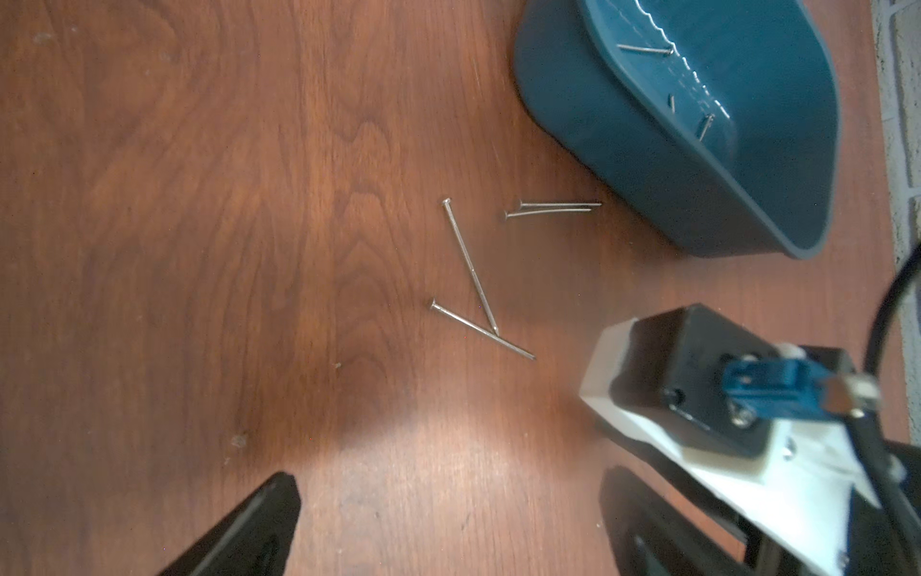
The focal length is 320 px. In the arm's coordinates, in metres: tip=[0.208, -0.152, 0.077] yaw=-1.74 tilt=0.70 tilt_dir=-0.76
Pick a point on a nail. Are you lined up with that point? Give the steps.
Nail: at (433, 305)
Going straight down, the gripper lands at: (396, 416)
Error right in the picture ≈ 0.018 m
Error up in the picture ≈ 0.051 m
Picture right, in the arm's axes = (cos(yaw), sin(yaw)) = (cos(-1.74), sin(-1.74)) = (-0.168, -0.986)
Picture up, in the arm's axes = (-sin(yaw), cos(yaw)) = (0.986, -0.168)
Move = error right · picture right + error up · picture up = 0.018 · (-0.168, -0.986) + 0.051 · (0.986, -0.168) = (0.047, -0.026) m
Goal = tip + move = (0.208, -0.152) + (0.047, -0.026) = (0.255, -0.178) m
Distance to move = √(0.047² + (-0.026)²) = 0.054 m
Lined up (within 0.02 m)? 0.054 ≥ 0.02, so no
